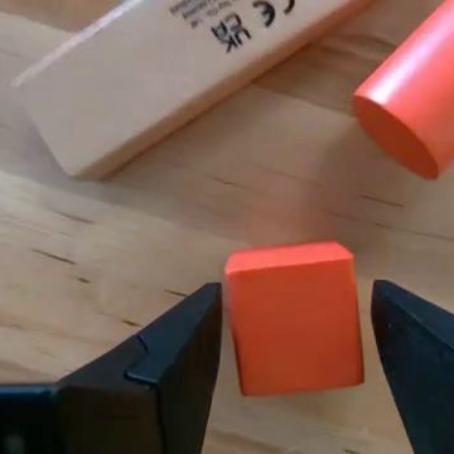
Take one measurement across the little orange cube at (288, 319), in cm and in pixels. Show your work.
Actual span ≈ 2.9 cm
Edges: (231, 326), (357, 312)
Span in pixels = sqrt((357 - 231)^2 + (326 - 312)^2) = 127 px
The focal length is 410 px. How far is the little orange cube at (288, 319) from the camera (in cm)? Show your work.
Depth = focal length * actual span / span in pixels = 410 * 2.9 / 127 = 9.4 cm
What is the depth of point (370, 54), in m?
0.115
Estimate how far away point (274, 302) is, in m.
0.094
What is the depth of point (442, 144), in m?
0.092
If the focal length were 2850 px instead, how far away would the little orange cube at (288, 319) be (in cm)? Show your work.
Depth = focal length * actual span / span in pixels = 2850 * 2.9 / 127 = 65.1 cm
